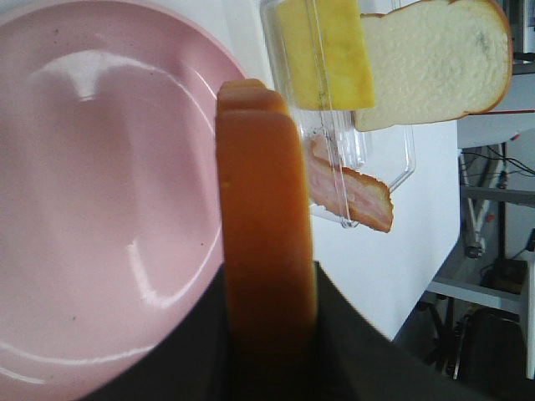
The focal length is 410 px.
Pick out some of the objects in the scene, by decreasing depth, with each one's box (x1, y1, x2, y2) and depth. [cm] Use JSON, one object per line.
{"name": "clear plastic container", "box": [260, 0, 415, 227], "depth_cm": 43.2}
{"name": "bread slice", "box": [355, 0, 512, 131], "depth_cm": 34.8}
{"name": "bacon slice", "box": [305, 139, 393, 232], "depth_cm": 30.2}
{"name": "yellow cheese block", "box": [277, 0, 374, 110], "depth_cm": 28.1}
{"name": "pink bowl", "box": [0, 0, 243, 401], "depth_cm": 22.8}
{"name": "yellow cheese block", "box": [216, 84, 317, 401], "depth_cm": 7.8}

